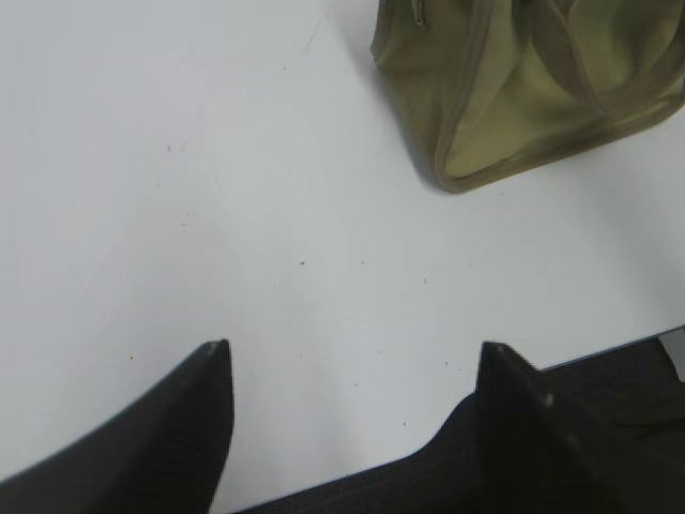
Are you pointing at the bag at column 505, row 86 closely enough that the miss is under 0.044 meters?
No.
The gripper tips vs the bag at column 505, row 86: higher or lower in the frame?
Lower.
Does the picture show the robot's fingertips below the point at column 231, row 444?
No.
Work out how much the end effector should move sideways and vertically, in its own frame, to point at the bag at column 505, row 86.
Right by 0.100 meters, up by 0.043 meters.
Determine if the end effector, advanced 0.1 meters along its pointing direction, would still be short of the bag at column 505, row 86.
Yes.
